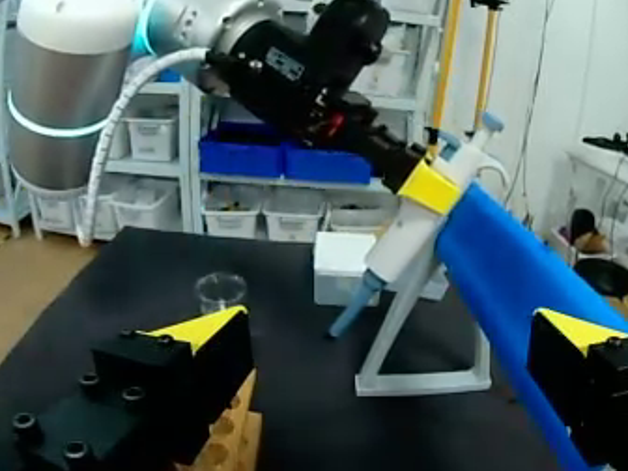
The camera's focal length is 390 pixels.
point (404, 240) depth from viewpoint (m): 0.3
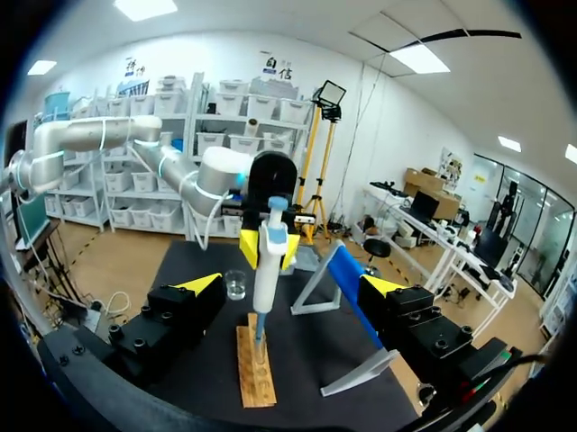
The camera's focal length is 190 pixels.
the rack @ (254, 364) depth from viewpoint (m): 0.3
